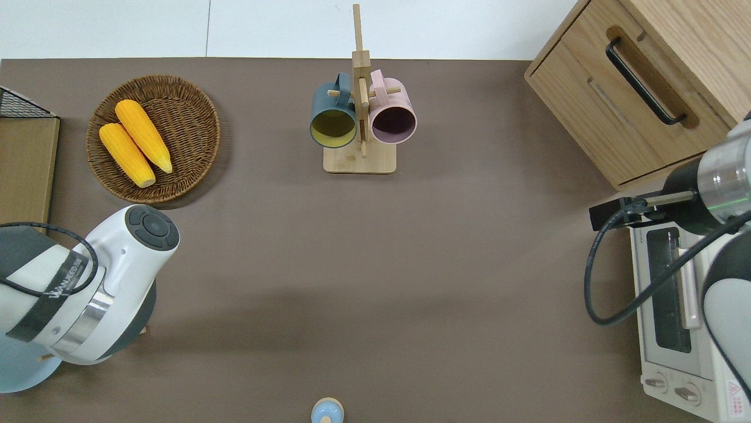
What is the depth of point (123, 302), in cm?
44.7
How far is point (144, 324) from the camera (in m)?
0.474
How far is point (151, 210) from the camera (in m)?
0.499
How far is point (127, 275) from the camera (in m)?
0.453
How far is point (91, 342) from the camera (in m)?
0.427
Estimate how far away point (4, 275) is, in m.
0.379
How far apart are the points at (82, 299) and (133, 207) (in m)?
0.117
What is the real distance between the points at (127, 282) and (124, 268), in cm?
1.5
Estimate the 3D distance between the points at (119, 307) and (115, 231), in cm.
8.5
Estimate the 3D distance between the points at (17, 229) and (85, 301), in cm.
9.4
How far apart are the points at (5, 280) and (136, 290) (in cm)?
11.3
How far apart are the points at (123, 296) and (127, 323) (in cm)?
3.0
